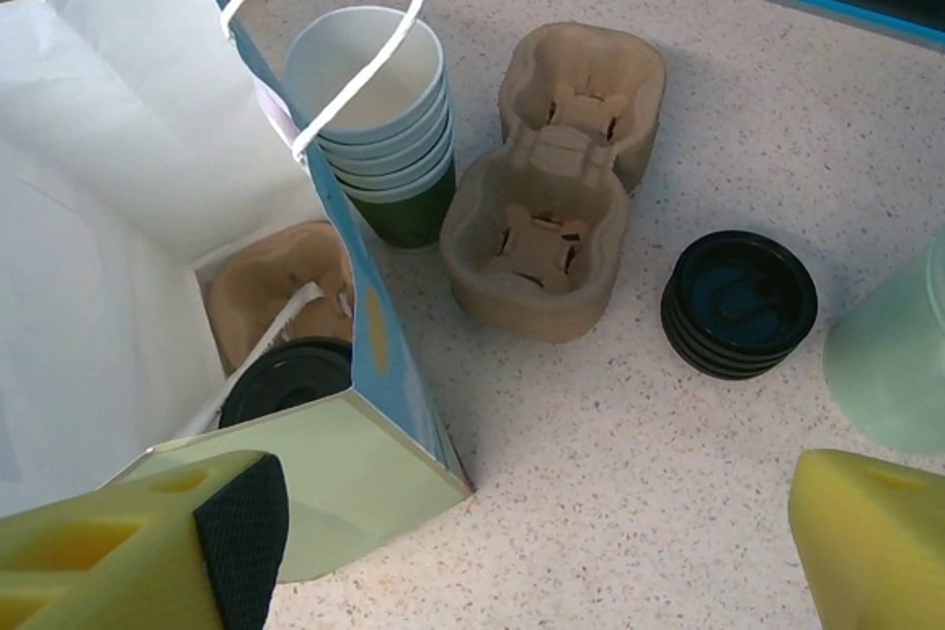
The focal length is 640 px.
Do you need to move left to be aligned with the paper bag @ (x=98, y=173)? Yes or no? Yes.
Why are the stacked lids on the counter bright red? They aren't red; they're black.
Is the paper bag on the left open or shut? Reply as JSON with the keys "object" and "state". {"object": "paper bag", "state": "open"}
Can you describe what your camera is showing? Between my yellow gripper fingers is a speckled countertop with an open paper bag holding a pulp carrier and a black lid, plus stacked paper cups, another pulp cup carrier, a stack of black lids and a pale green object at the right edge.
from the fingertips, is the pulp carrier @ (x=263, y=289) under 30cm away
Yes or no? No.
